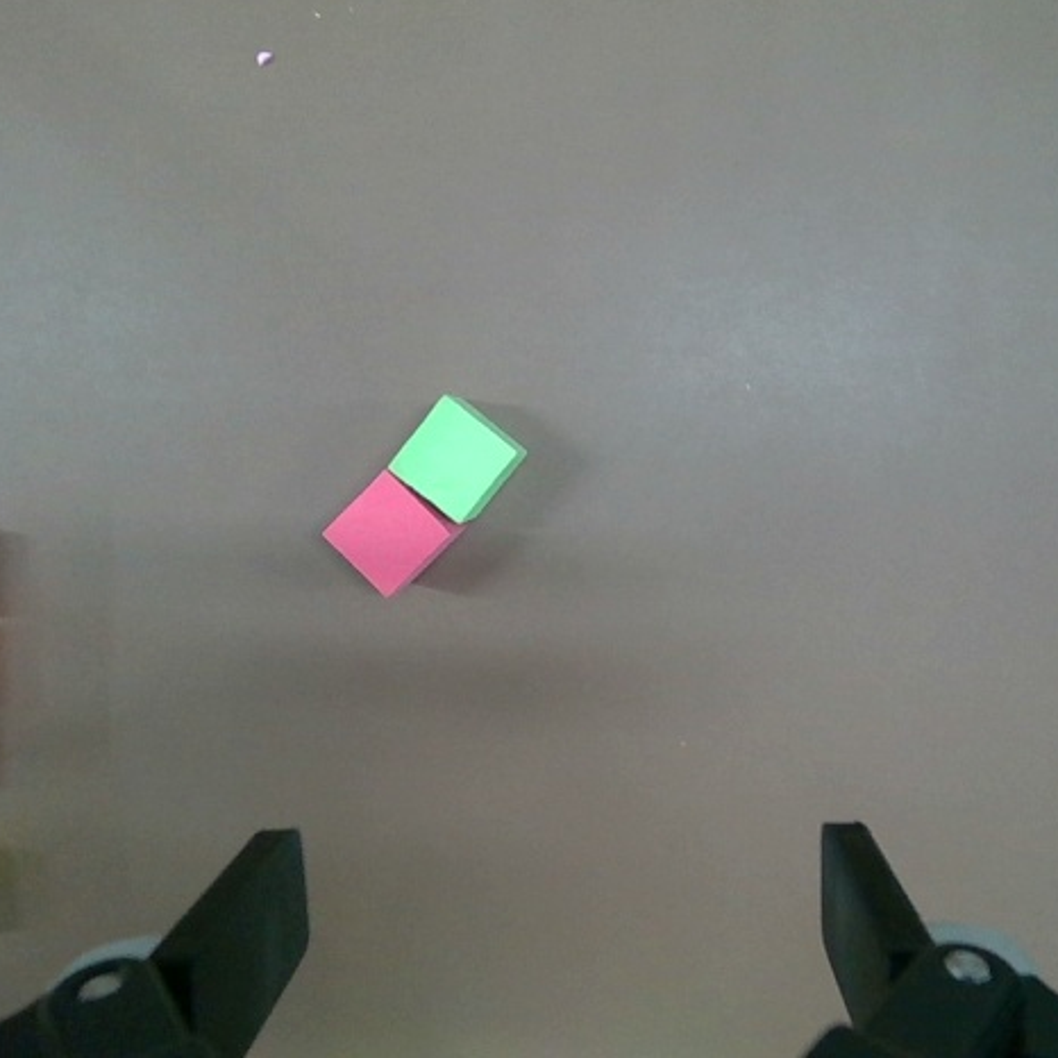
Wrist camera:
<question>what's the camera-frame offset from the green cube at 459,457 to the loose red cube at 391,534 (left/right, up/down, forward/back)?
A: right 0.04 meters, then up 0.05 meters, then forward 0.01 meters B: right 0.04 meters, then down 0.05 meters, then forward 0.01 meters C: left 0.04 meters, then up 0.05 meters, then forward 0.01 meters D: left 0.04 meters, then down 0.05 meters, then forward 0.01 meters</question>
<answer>D</answer>
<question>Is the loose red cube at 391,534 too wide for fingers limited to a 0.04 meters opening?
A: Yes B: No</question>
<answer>A</answer>
